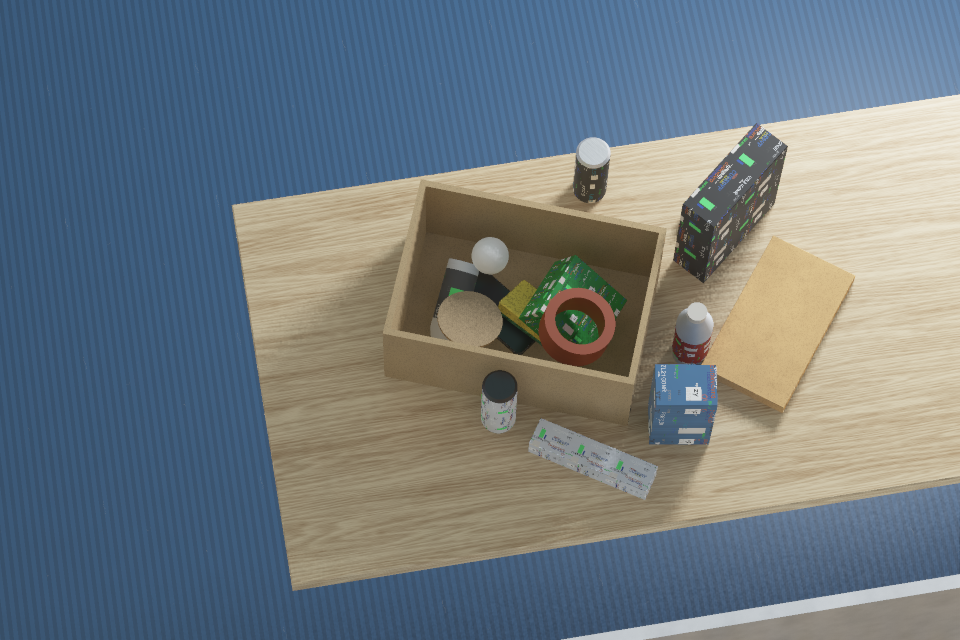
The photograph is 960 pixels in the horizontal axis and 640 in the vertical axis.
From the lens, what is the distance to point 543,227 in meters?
4.757

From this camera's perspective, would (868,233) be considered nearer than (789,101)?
Yes

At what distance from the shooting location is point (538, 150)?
5.757m

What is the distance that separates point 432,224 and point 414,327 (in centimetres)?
16.5

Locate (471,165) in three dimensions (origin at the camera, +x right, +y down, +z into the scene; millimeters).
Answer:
(-16, -285, 5744)

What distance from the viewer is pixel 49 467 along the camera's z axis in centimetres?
550.1

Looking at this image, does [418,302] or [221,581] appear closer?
[418,302]

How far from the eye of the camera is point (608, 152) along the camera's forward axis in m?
4.779

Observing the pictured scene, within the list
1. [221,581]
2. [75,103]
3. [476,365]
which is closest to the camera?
[476,365]

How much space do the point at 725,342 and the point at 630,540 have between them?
778 mm

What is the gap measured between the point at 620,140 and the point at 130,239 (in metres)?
0.922

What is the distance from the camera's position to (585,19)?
5866 millimetres

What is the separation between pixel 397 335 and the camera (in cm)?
461.5

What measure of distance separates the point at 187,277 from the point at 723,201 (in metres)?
1.333

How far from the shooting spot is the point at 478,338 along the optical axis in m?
4.703

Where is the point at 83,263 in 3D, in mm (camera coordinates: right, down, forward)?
(-721, -103, 5656)

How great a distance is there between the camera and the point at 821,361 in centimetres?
479.1

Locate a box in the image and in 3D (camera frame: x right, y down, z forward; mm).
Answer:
(729, 202), at (374, -176, 4665)
